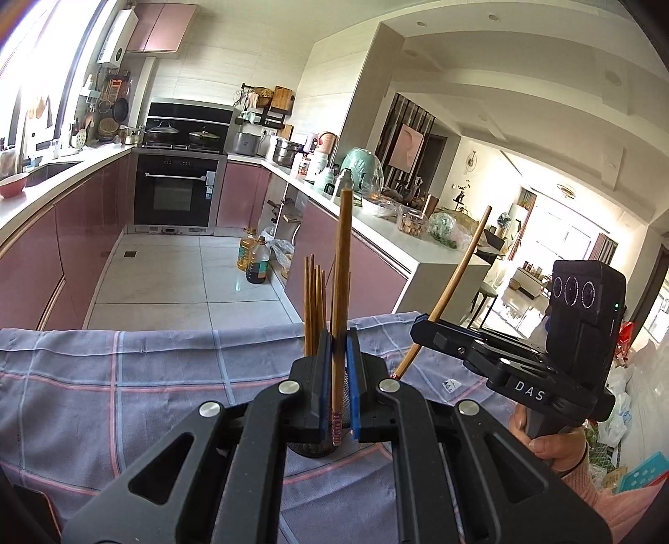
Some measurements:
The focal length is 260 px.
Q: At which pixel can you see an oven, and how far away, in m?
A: (175, 193), 1.9 metres
